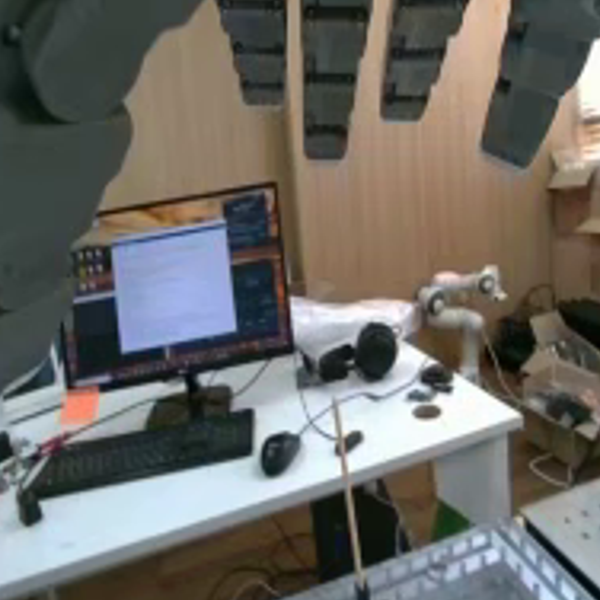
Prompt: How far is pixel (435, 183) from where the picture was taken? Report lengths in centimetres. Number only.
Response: 271.4

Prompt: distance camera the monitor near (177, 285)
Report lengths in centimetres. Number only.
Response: 103.2

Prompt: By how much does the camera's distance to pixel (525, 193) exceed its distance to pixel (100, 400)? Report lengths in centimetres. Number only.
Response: 169.5

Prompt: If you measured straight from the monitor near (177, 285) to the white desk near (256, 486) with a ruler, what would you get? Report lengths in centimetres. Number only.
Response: 43.5

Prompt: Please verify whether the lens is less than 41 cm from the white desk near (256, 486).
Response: No.

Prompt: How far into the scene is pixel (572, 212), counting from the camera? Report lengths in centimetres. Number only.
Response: 282.7

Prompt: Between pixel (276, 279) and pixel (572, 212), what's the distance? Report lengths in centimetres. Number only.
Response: 261.8

